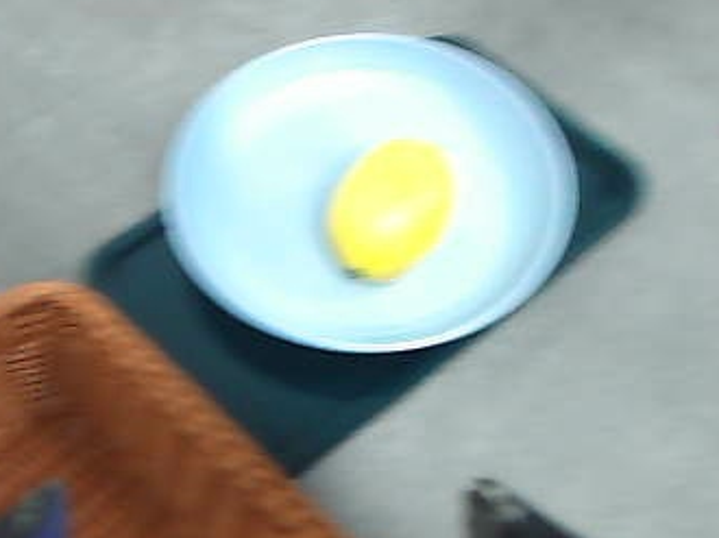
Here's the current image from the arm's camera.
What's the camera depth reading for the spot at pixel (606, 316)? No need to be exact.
492 mm.
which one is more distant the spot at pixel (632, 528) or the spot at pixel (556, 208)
The spot at pixel (556, 208).
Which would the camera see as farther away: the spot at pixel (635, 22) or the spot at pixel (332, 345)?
The spot at pixel (635, 22).
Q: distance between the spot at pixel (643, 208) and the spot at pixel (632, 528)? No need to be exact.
176 mm.
